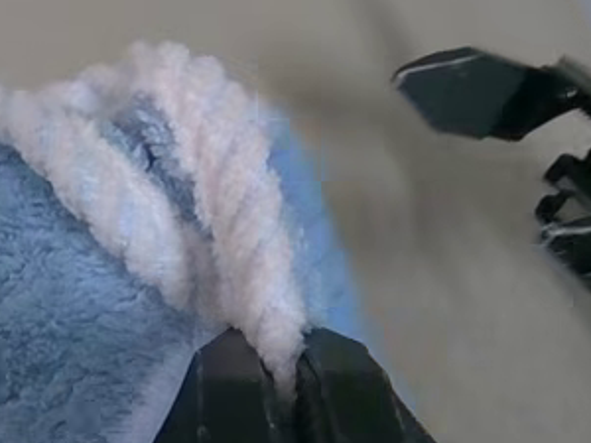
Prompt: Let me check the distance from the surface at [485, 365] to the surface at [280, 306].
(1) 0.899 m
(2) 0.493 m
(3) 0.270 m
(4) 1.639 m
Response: 3

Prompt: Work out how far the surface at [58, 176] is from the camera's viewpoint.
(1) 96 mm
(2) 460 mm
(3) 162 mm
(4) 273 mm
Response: 1

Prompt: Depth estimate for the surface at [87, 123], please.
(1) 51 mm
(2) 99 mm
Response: 2

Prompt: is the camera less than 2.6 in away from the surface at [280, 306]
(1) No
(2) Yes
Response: 1

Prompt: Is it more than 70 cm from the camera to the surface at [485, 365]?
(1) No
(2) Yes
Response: 1

